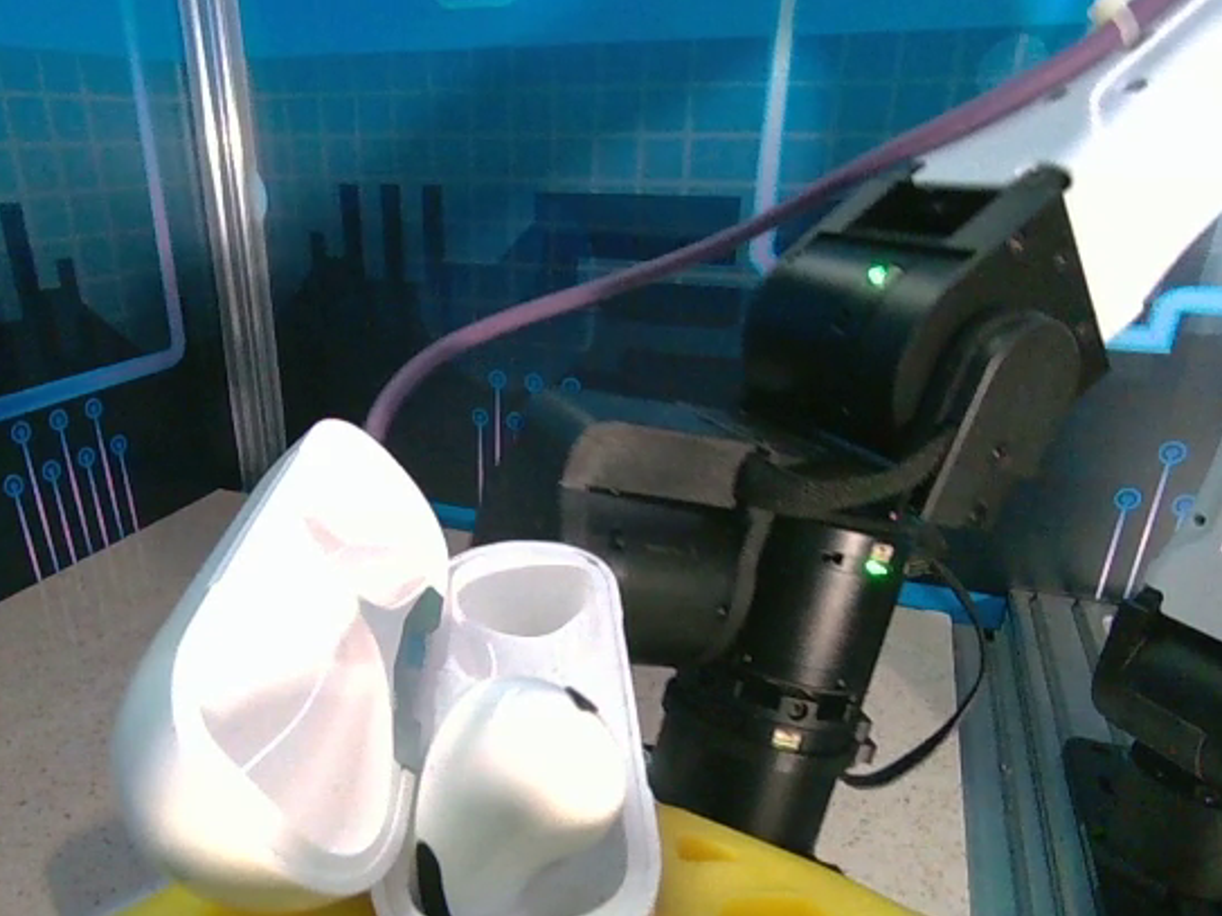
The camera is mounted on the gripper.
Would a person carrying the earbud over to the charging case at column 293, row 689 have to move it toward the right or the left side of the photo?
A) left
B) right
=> A)
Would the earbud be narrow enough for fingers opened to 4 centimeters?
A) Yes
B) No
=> A)
